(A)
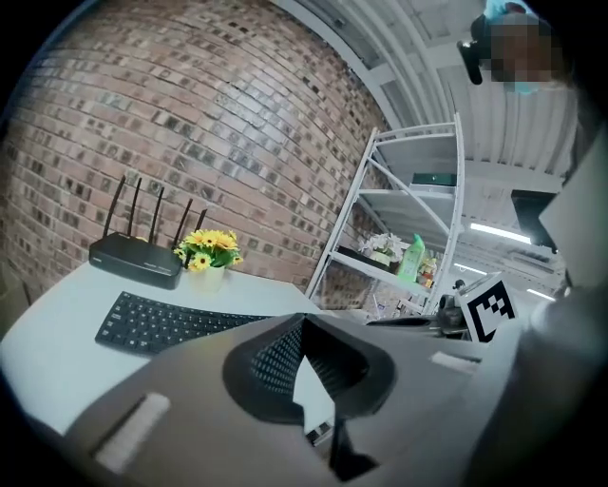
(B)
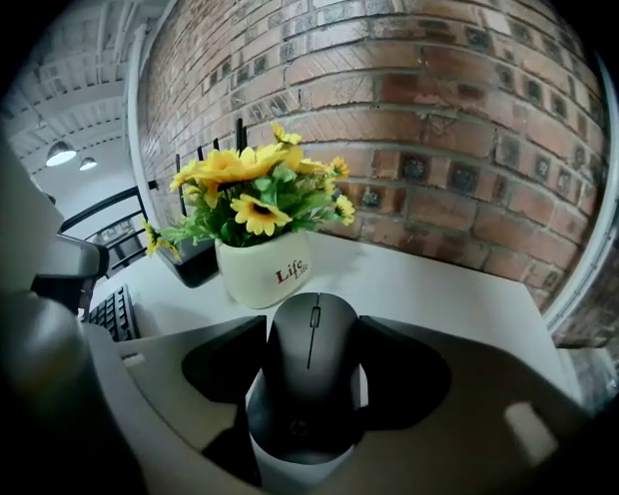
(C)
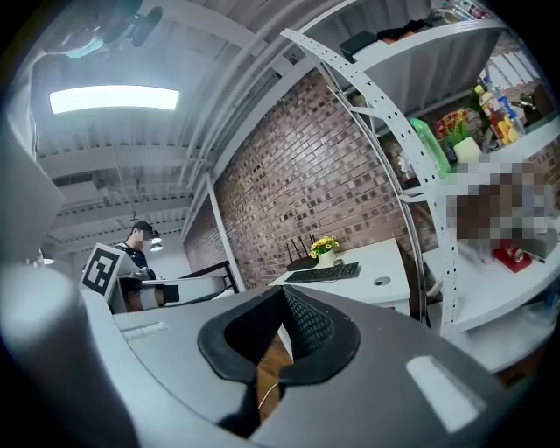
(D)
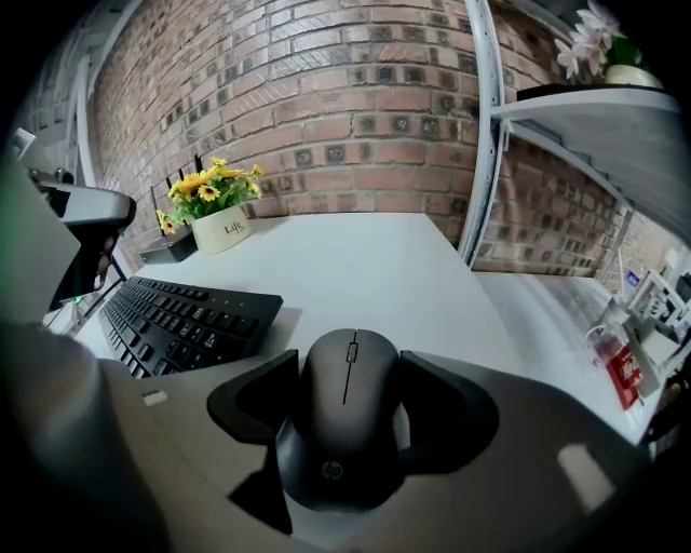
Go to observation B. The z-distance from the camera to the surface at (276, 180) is 10.4cm.
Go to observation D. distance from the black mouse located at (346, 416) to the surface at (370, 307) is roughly 10.0cm
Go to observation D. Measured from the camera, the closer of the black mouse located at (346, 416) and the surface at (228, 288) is the black mouse located at (346, 416).
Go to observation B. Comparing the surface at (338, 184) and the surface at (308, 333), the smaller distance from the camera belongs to the surface at (308, 333).
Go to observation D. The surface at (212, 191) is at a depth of 21.5cm.
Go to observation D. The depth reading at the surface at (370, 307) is 15.4cm.
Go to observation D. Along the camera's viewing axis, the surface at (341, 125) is 29.1cm out.
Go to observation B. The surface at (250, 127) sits 28.8cm from the camera.
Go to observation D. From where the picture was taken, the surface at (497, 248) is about 38.4cm away.
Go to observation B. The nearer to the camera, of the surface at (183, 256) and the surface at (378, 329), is the surface at (378, 329).
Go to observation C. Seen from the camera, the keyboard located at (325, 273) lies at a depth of 64.6cm.
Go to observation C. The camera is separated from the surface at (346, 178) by 87.8cm.
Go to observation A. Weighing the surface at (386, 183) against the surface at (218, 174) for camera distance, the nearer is the surface at (218, 174).
